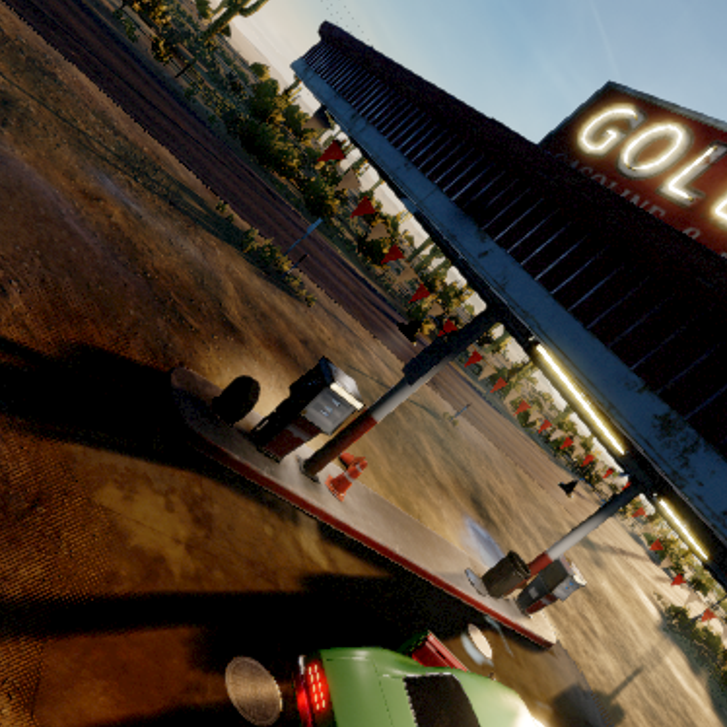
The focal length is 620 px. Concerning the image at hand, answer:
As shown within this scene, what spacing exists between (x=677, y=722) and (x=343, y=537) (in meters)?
16.4

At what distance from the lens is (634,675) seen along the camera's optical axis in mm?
18795

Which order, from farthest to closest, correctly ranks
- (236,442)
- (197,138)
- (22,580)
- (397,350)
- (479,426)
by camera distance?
(479,426) → (397,350) → (197,138) → (236,442) → (22,580)

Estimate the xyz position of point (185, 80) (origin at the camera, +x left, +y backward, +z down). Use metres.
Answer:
(7.63, -28.54, -12.41)

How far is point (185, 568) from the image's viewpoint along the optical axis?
6409 millimetres

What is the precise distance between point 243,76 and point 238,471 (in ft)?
179

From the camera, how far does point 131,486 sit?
21.9 feet

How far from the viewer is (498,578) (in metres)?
12.7

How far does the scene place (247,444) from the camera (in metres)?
8.92

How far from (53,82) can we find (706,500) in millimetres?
14979

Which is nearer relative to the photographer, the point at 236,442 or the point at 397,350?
the point at 236,442

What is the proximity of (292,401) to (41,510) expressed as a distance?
3.86 metres

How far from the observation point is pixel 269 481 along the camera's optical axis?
8783 mm

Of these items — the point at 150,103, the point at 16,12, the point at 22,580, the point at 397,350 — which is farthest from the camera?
the point at 397,350

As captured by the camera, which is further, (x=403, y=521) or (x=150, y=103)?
(x=150, y=103)

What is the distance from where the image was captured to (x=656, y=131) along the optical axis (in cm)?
637

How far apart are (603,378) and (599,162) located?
4.94 m

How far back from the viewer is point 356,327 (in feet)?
67.6

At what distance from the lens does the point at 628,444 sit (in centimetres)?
565

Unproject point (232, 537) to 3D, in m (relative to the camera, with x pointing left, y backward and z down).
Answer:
(1.48, -7.41, 2.01)

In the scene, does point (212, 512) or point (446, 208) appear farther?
point (212, 512)

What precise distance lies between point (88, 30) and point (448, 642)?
1971cm

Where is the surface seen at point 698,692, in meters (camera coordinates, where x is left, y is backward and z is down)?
(-14.39, -25.02, 14.13)
